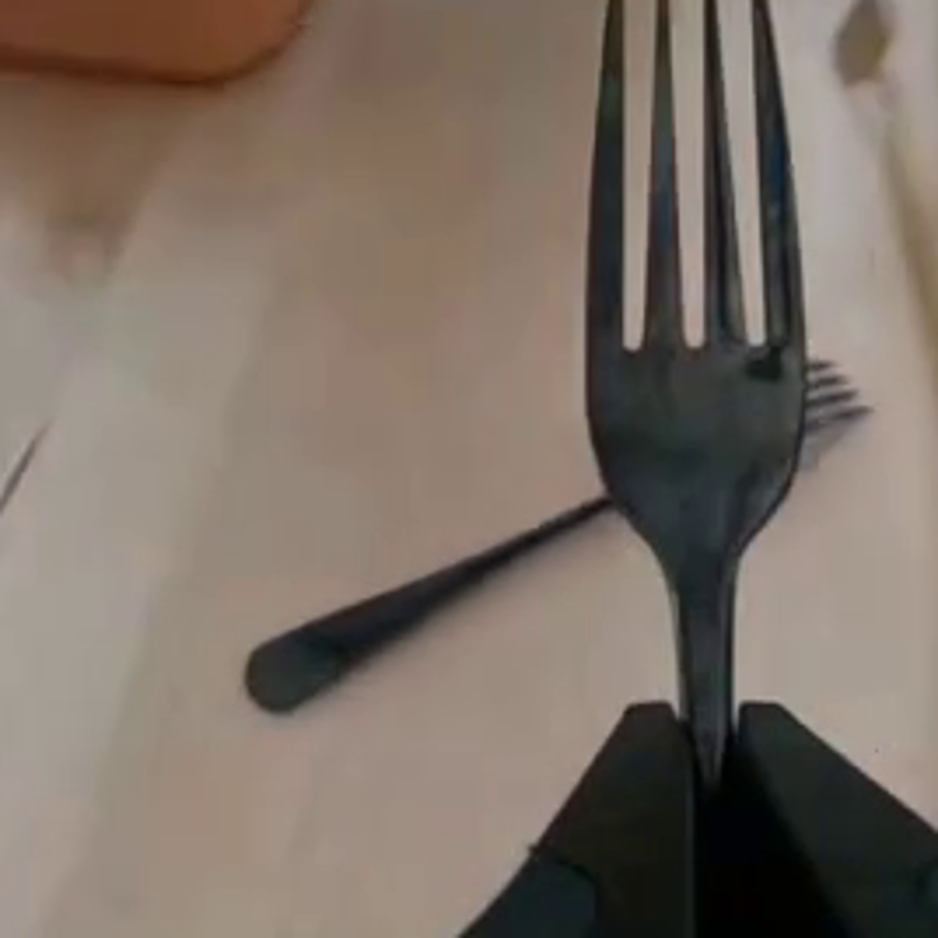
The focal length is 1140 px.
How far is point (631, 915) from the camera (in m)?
0.067
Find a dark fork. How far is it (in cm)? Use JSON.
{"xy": [691, 404], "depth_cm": 11.5}
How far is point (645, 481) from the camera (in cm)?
11.4
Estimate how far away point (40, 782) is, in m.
0.262
